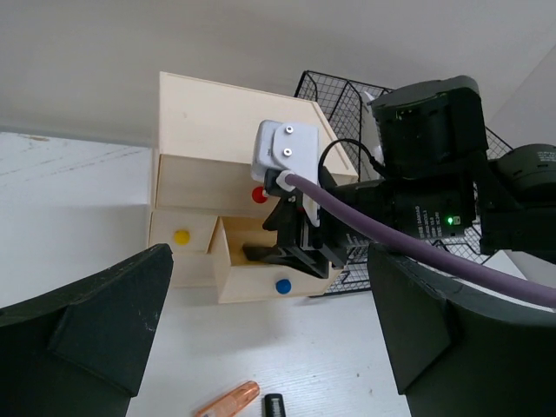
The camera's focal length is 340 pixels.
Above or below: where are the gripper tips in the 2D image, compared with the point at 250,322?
above
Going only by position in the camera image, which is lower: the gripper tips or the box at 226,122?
the gripper tips
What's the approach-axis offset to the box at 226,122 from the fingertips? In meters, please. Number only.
0.252
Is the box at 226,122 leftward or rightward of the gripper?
left
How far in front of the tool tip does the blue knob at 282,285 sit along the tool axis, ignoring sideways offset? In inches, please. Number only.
4.3
